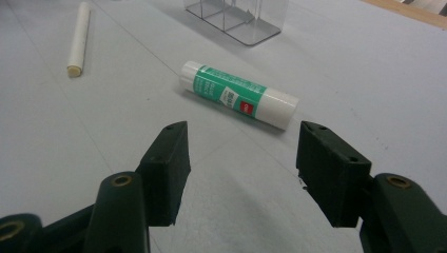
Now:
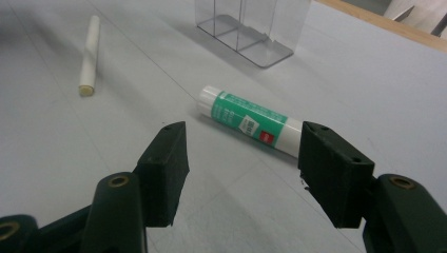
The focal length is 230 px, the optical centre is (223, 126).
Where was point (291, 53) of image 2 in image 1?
[278, 31]
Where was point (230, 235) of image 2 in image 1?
[207, 199]
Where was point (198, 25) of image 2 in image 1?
[187, 9]
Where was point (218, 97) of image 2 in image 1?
[199, 71]
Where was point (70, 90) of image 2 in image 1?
[59, 71]
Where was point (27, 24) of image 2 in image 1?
[19, 12]
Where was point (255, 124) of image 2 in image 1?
[235, 95]
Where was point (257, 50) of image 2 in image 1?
[244, 29]
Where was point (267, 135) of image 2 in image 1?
[247, 105]
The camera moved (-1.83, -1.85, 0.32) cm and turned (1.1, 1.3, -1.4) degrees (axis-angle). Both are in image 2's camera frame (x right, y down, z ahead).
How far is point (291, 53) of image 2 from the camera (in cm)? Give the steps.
Same point in image 1: (278, 31)
Lens distortion: small
Corrected for the turn = (278, 31) rotated by (-1.1, -1.3, 1.4) degrees = (274, 38)
Shift in x = 274 - 291 = -17 px
Pixels from centre = 274 - 223 = 51 px
Depth = (focal length · move right - pixels from centre · move ahead) / shift = (230 · (-1.83) - 51 · 0.32) / (-17) = (-420.9 - 16.32) / (-17) = -437.22 / (-17) = 25.7 cm
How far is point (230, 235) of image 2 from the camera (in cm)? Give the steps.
Same point in image 1: (207, 199)
Lens distortion: small
Corrected for the turn = (207, 199) rotated by (-1.1, -1.3, 1.4) degrees = (200, 204)
Shift in y = 204 - 235 = -31 px
Pixels from centre = 204 - 126 = 78 px
Depth = (focal length · move down - pixels from centre · move ahead) / shift = (230 · (-1.85) - 78 · 0.32) / (-31) = (-425.5 - 24.96) / (-31) = -450.46 / (-31) = 14.5 cm
